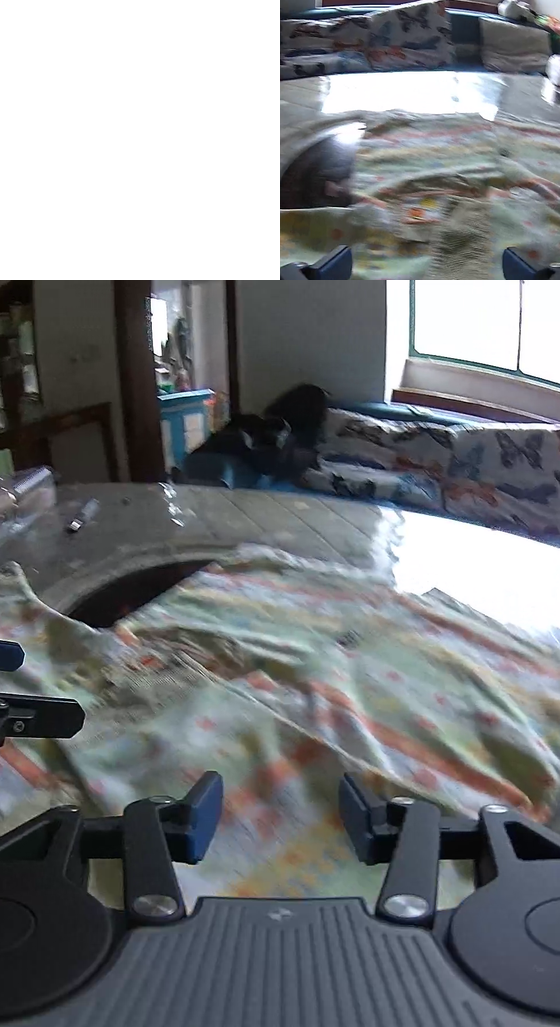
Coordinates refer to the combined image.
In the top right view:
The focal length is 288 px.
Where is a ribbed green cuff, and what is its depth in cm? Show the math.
Location: (458, 254)
Opposite edges: (431, 246), (492, 254)
Apparent size = √((492 - 431)² + (254 - 246)²) = 62 px
Actual size ≈ 4.4 cm
Depth = focal length · actual size / apparent size = 288 · 4.4 / 62 = 20.4 cm
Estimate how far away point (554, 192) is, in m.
0.259
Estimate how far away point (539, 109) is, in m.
0.462
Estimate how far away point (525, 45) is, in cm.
190.1
